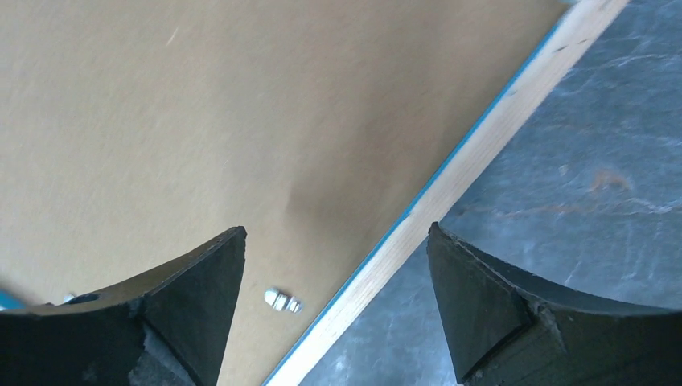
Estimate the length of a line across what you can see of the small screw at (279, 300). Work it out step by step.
Real size ≈ 2.3 cm
Opposite edges: (264, 293), (300, 311)
Size in the image = √((300 - 264)² + (311 - 293)²) = 40 px
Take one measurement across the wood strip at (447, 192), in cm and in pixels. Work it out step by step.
Real size ≈ 1.7 cm
Opposite edges: (431, 178), (456, 200)
Size in the image = √((456 - 431)² + (200 - 178)²) = 33 px
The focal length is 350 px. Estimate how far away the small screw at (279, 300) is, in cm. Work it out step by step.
Depth = focal length × real size / size in the image = 350 × 2.3 / 40 = 20.1 cm
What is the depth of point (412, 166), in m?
0.17
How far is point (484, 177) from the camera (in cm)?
17.5
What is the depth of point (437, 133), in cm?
16.9
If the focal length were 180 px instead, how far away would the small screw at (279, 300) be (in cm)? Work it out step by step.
Depth = focal length × real size / size in the image = 180 × 2.3 / 40 = 10.3 cm
